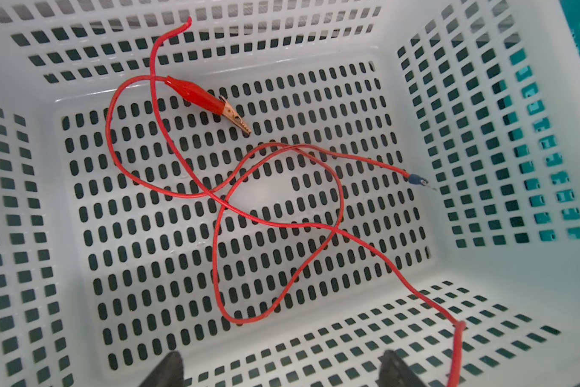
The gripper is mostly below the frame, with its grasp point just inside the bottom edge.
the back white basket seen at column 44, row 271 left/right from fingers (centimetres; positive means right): -14
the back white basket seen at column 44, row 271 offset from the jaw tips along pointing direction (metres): 0.08
